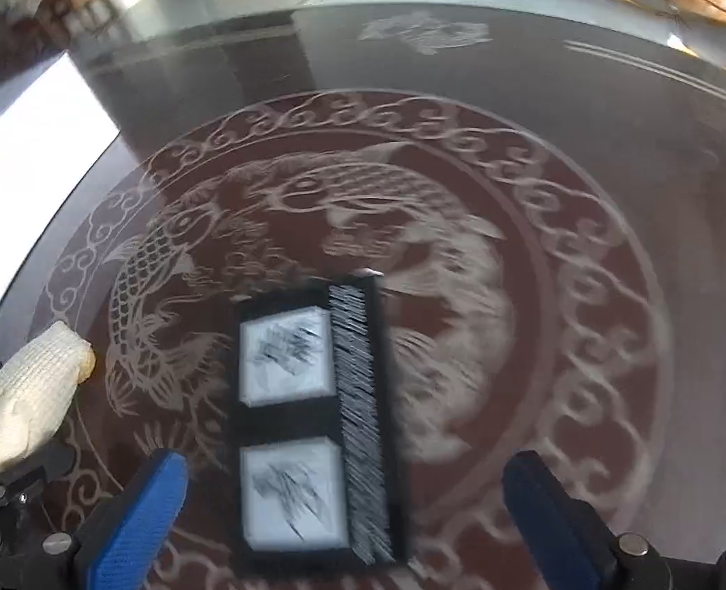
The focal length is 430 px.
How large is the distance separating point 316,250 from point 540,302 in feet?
0.344

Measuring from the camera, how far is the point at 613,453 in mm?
130

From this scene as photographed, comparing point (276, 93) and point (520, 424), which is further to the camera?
point (276, 93)

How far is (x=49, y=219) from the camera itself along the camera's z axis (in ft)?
0.875

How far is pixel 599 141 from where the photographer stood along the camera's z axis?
8.47 inches

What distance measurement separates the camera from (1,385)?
0.460 feet

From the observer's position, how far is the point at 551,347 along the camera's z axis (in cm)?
15.7

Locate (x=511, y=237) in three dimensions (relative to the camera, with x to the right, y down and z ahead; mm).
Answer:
(68, -27, 188)

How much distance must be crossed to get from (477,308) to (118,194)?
0.261m

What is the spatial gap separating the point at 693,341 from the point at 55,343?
29.7 centimetres

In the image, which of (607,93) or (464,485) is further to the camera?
(607,93)

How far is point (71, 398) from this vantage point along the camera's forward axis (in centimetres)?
17.0

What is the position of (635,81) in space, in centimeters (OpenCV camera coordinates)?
(21.0, -16.9, 24.8)

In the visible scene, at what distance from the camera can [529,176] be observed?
0.677ft

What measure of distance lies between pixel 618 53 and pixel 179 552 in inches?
17.70

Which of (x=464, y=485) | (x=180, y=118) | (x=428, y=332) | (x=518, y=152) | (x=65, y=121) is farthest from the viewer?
(x=180, y=118)

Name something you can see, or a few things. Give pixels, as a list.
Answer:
- black box (314, 429)

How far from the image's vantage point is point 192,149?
27.7 centimetres
